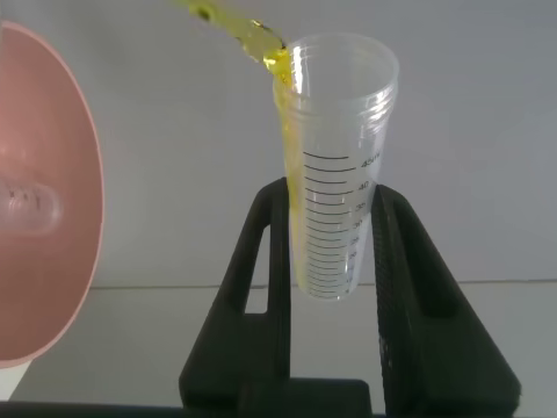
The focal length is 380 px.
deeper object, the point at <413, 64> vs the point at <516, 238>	the point at <516, 238>
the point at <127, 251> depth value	14.5 inches
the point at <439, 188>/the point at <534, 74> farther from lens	the point at <439, 188>
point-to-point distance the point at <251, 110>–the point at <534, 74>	9.3 inches
